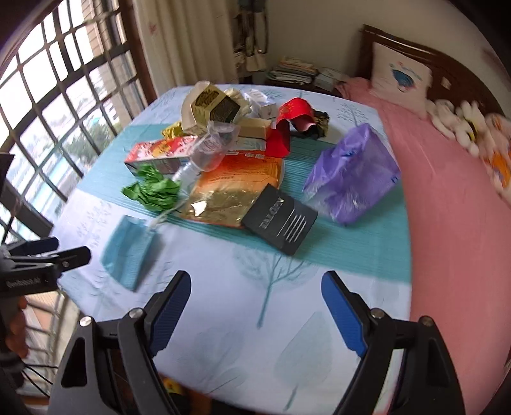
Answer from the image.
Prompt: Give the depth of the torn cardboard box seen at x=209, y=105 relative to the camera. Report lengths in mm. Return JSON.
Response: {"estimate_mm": 270}

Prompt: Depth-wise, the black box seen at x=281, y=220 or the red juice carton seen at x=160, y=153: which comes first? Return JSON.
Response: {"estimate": "black box"}

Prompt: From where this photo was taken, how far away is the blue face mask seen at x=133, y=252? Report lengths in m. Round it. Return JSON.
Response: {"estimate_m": 0.21}

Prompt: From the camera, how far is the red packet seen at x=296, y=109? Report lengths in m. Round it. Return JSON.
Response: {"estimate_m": 0.24}

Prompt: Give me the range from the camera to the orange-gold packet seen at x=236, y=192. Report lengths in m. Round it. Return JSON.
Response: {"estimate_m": 0.24}

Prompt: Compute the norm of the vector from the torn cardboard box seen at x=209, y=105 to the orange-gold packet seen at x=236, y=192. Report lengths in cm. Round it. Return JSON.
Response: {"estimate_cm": 16}

